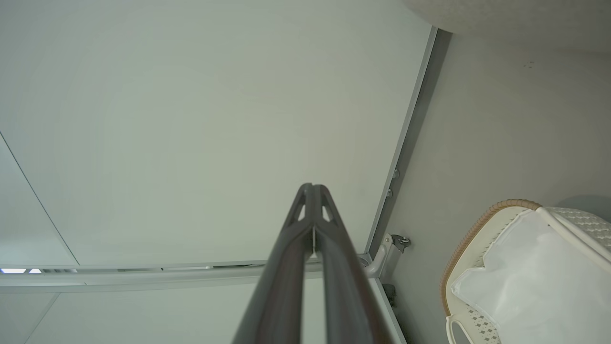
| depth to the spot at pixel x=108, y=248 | 0.83m |
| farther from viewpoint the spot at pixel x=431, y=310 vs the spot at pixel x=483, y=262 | the spot at pixel x=431, y=310 |
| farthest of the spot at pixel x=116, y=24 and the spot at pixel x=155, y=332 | the spot at pixel x=155, y=332 |
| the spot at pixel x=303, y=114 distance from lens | 0.68m |
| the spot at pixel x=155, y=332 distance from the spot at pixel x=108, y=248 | 0.38m |
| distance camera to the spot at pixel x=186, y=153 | 0.69m |
